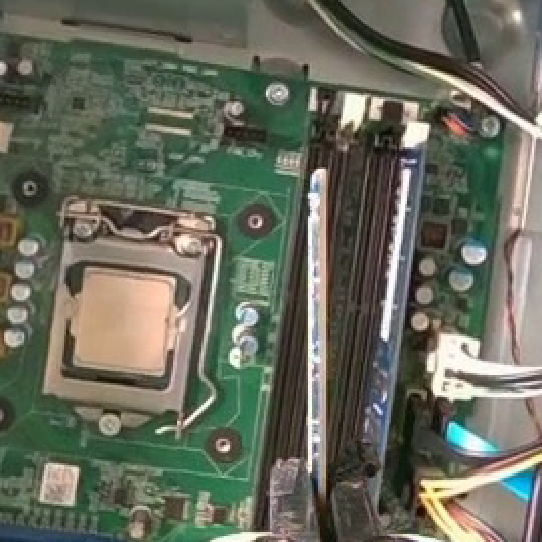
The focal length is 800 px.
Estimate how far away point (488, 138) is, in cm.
27.3
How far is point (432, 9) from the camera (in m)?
0.285
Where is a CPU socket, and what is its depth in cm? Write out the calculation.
Location: (138, 262)
Edges: (120, 416), (143, 206)
Span in the image = sqrt((143 - 120)^2 + (416 - 206)^2) = 211 px
Actual span ≈ 6.9 cm
Depth = focal length * actual span / span in the image = 800 * 6.9 / 211 = 26.2 cm
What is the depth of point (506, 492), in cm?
26.9
